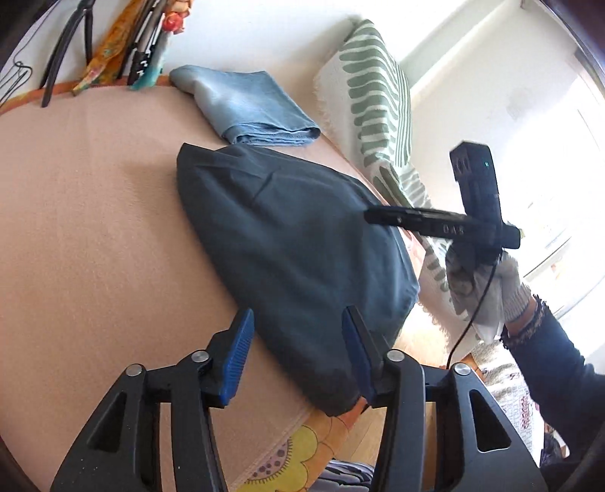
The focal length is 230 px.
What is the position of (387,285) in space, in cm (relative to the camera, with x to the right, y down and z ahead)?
(9.8, 4.0, 24.5)

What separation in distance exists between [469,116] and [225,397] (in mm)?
1611

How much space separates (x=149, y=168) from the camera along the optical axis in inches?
7.60

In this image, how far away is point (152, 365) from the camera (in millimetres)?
108

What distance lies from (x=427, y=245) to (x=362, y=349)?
0.623 m

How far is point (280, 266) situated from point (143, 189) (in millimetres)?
149

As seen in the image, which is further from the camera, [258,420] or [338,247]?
[338,247]

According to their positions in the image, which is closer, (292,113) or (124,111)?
(124,111)

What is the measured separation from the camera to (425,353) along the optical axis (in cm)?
100.1

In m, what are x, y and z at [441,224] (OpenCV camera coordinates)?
(0.128, -0.023, 0.181)

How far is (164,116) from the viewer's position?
10.02 inches

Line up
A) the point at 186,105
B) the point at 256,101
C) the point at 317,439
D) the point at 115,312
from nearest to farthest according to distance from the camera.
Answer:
the point at 115,312 → the point at 317,439 → the point at 186,105 → the point at 256,101

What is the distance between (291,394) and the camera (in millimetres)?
150

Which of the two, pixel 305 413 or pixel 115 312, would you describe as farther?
pixel 305 413

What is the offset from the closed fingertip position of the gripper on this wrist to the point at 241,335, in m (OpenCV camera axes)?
(-0.025, 0.002, -0.038)

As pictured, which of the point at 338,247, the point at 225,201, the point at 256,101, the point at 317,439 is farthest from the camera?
the point at 256,101

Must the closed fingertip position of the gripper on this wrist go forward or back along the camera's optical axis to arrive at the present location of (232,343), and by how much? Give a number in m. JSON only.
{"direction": "back", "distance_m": 0.046}

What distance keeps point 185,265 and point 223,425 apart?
0.389 feet

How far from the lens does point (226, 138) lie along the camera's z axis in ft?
0.969

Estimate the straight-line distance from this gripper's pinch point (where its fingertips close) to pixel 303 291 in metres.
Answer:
0.067

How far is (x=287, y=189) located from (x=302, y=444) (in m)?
0.236

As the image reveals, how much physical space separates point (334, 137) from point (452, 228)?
1.769 feet

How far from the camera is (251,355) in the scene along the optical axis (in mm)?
154

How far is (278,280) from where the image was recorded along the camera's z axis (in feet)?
0.624

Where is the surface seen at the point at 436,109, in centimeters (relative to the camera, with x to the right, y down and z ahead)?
(83.3, -85.7, 104.2)

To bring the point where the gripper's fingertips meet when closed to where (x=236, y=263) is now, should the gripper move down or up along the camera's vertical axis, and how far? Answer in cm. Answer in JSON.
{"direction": "up", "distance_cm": 2.4}

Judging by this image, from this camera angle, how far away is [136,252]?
14.3 centimetres
